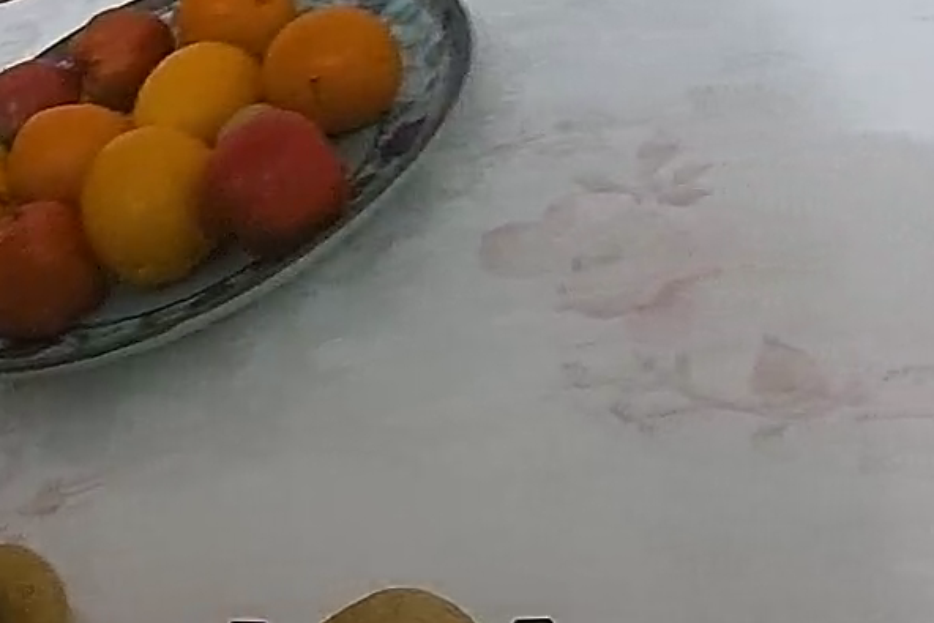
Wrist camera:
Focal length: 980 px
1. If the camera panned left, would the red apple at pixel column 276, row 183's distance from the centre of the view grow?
No.
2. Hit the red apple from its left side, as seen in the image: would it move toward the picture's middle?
Yes.
